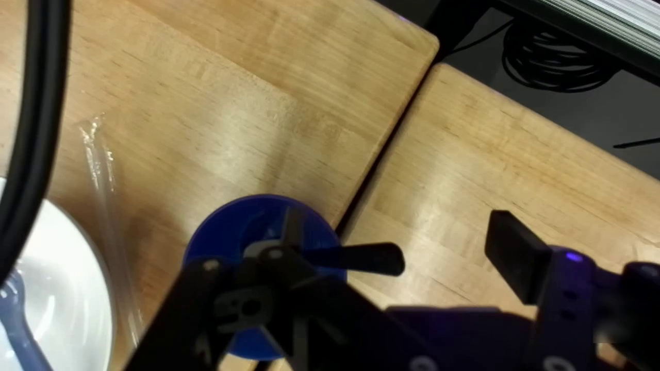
Is point [220, 166] more remote from the camera than point [290, 267]? Reply YES or NO. YES.
So how far away from us is point [354, 107] in this picture? 0.288 meters.
Please report the distance between the lens and point [63, 151]. 0.280 meters.
More than 0.2 meters between the camera and point [422, 161]? Reply YES or NO. YES.
How much is the distance from point [354, 107] to point [290, 267]? 0.197 meters.
If I drew a straight line from point [242, 264] to point [63, 151], how long would it be? 0.237 meters.
